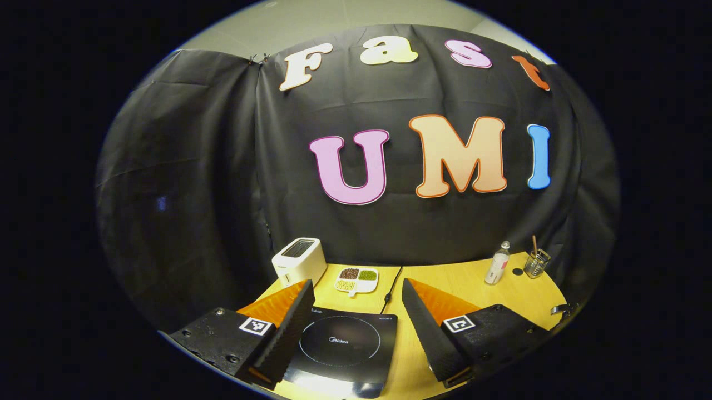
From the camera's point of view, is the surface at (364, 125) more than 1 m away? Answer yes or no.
No

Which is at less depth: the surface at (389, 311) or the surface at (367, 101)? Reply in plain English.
Between the surface at (367, 101) and the surface at (389, 311), the nearer to the camera turns out to be the surface at (389, 311).

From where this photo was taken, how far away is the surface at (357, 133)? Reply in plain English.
The z-distance from the camera to the surface at (357, 133) is 0.531 m.

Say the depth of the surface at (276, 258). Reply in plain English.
The image puts the surface at (276, 258) at a depth of 0.502 m.

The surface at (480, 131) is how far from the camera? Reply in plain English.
Measured from the camera, the surface at (480, 131) is 0.418 m away.

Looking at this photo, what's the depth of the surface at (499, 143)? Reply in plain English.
Seen from the camera, the surface at (499, 143) lies at a depth of 0.408 m.

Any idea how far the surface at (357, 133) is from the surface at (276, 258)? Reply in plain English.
The 3D distance between the surface at (357, 133) and the surface at (276, 258) comes to 0.526 m.

